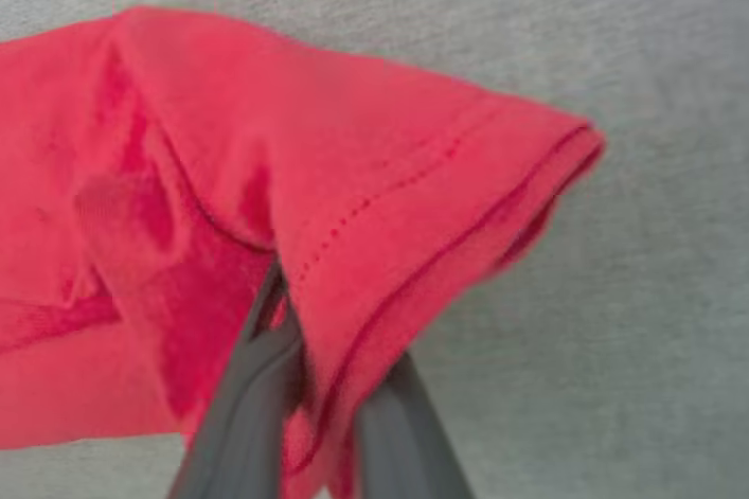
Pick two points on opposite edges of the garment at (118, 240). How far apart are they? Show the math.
True size ≈ 14.0 cm
Edges: (116, 435), (121, 13)
Size in the image = √((121 − 116)² + (435 − 13)²) = 422 px
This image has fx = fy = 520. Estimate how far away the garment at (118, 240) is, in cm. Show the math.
Depth = focal length × true size / size in the image = 520 × 14.0 / 422 = 17.3 cm
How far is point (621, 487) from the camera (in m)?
0.12
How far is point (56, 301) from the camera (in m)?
0.18
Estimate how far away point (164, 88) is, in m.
0.14
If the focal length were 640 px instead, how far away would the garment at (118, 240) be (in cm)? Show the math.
Depth = focal length × true size / size in the image = 640 × 14.0 / 422 = 21.2 cm
